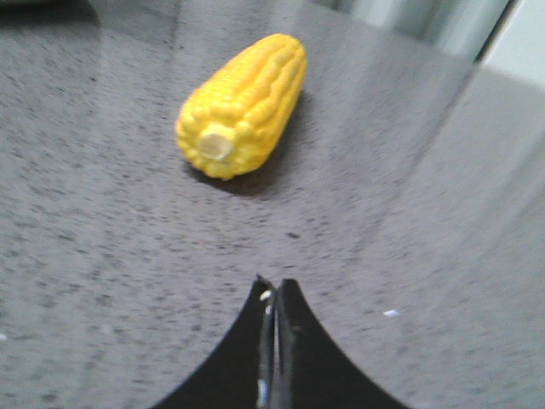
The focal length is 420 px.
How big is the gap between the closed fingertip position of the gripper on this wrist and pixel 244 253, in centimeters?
6.8

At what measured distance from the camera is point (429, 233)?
9.35 inches

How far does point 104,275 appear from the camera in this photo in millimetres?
154

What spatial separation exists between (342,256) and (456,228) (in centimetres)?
9.0

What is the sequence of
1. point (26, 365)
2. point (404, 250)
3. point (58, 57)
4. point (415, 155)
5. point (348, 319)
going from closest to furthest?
1. point (26, 365)
2. point (348, 319)
3. point (404, 250)
4. point (58, 57)
5. point (415, 155)

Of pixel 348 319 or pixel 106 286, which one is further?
pixel 348 319

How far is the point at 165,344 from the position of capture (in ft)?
0.46

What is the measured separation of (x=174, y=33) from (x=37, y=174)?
22.1cm

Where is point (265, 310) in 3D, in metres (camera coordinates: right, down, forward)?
(-0.002, 0.026, 0.093)

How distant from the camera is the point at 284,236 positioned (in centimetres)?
20.0

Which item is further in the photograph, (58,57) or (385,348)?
(58,57)

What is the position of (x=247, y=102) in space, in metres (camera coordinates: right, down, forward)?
(-0.013, -0.043, 0.192)

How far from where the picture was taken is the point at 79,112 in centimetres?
22.9

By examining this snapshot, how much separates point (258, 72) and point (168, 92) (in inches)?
3.29

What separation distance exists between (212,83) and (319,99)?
6.06 inches

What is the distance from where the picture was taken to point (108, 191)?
189mm

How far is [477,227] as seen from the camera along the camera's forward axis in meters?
0.26

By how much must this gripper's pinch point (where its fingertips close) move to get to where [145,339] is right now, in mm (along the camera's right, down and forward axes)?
(-44, 16, 23)

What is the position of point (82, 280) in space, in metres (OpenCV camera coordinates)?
(-0.069, 0.030, 0.150)

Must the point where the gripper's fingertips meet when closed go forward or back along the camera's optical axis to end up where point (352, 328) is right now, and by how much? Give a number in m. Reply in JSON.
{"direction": "forward", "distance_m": 0.051}

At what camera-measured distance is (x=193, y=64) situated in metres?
0.32

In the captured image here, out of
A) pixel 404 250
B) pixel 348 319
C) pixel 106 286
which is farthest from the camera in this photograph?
pixel 404 250

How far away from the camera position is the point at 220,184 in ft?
0.71

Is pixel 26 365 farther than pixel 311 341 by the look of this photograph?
Yes

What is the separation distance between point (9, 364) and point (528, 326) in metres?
0.21

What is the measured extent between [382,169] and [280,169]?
0.08m

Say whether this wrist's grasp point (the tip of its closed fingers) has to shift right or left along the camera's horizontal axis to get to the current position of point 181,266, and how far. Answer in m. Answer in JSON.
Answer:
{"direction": "left", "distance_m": 0.038}
